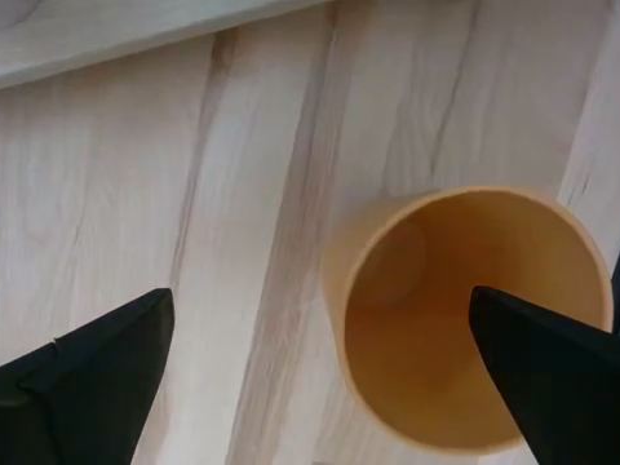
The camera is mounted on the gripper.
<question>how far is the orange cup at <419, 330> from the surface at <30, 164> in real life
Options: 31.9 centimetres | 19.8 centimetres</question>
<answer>19.8 centimetres</answer>
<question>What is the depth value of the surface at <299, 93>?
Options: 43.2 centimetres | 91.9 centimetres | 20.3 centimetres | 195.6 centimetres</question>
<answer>20.3 centimetres</answer>
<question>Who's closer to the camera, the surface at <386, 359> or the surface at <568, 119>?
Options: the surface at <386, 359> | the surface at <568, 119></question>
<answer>the surface at <386, 359></answer>
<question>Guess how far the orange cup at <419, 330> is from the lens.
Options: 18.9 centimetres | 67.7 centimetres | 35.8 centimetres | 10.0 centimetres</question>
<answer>18.9 centimetres</answer>
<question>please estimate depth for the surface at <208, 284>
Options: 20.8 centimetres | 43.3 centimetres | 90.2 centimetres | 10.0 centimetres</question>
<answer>20.8 centimetres</answer>
